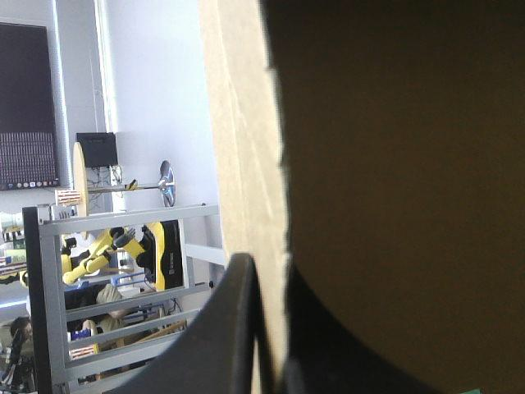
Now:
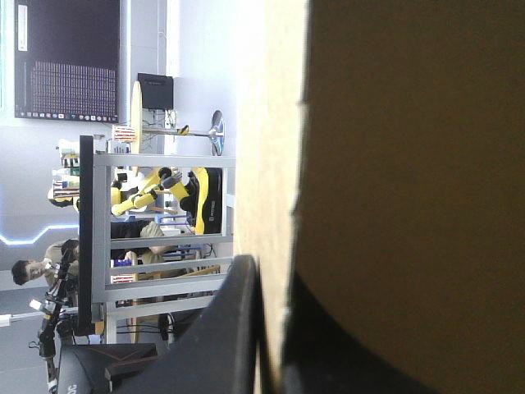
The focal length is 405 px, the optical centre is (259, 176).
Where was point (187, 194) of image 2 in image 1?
[143, 250]
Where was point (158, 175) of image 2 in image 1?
[110, 234]
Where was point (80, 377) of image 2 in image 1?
out of view
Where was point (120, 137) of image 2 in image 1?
[64, 201]
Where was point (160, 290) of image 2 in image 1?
[125, 358]
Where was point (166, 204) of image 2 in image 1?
[120, 263]
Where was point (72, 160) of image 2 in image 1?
[14, 233]
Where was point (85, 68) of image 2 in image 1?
[19, 134]
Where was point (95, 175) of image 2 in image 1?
[43, 246]
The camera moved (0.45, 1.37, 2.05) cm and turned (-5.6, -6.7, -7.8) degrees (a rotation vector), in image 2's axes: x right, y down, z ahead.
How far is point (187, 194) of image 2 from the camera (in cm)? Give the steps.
In image 1: (143, 250)
Lens distortion: small
Corrected for the turn = (143, 250) rotated by (5.6, 6.7, 7.8) degrees = (188, 196)
Shift in y = 196 - 194 = 2 px, too small to triangulate
Estimated depth ~ 330.4 cm
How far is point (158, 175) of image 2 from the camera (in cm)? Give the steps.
In image 1: (110, 234)
Lens distortion: small
Corrected for the turn = (110, 234) rotated by (5.6, 6.7, 7.8) degrees = (159, 176)
Shift in x = 159 - 158 = 1 px, too small to triangulate
Estimated depth ~ 343.5 cm
